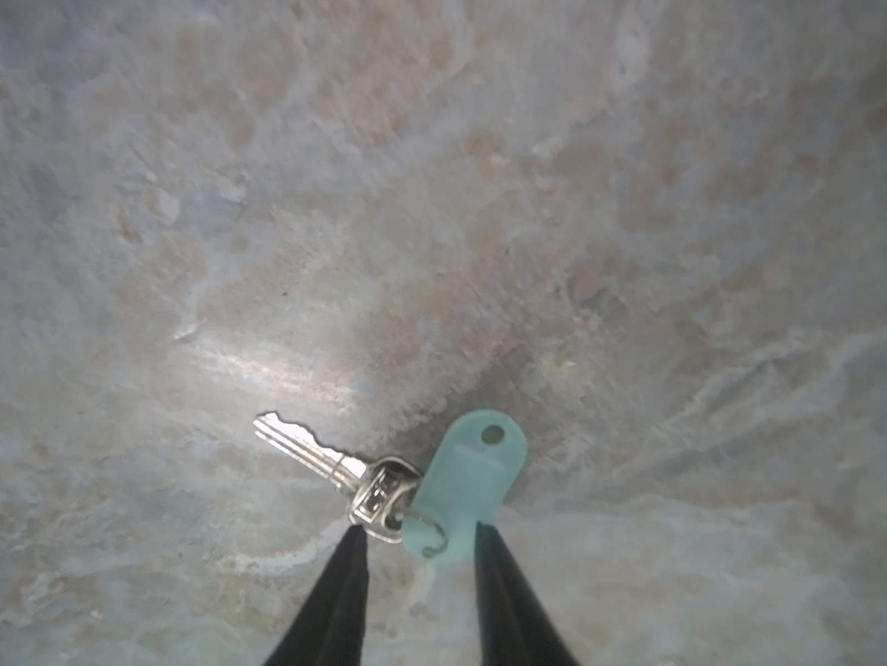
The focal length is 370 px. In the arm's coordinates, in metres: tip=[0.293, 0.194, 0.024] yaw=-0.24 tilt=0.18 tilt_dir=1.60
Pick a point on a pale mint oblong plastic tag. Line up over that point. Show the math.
Pale mint oblong plastic tag: pixel (470, 474)
Where the gripper would land: (430, 514)
Offset right in the picture ~ 0.010 m
Offset up in the picture ~ 0.013 m
Picture right, in the arm's axes = (cos(yaw), sin(yaw)) = (cos(-0.24), sin(-0.24)) = (0.971, -0.238)
Picture up, in the arm's axes = (-sin(yaw), cos(yaw)) = (0.238, 0.971)
Move = offset right * picture right + offset up * picture up = 0.010 * (0.971, -0.238) + 0.013 * (0.238, 0.971) = (0.013, 0.010) m
Target = tip + move = (0.293, 0.194) + (0.013, 0.010) = (0.306, 0.204) m
Distance to move = sqrt(0.013**2 + 0.010**2) = 0.016 m
Already lined up (within 0.02 m)? 0.016 < 0.02, so yes
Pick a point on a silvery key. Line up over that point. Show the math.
Silvery key: pixel (319, 457)
Where the gripper would land: (430, 514)
Offset right in the picture ~ -0.031 m
Offset up in the picture ~ 0.014 m
Picture right, in the arm's axes = (cos(yaw), sin(yaw)) = (cos(-0.24), sin(-0.24)) = (0.971, -0.238)
Picture up, in the arm's axes = (-sin(yaw), cos(yaw)) = (0.238, 0.971)
Move = offset right * picture right + offset up * picture up = -0.031 * (0.971, -0.238) + 0.014 * (0.238, 0.971) = (-0.027, 0.021) m
Target = tip + move = (0.293, 0.194) + (-0.027, 0.021) = (0.266, 0.215) m
Distance to move = sqrt((-0.027)**2 + 0.021**2) = 0.034 m
Already lined up (within 0.02 m)? 0.034 >= 0.02, so no
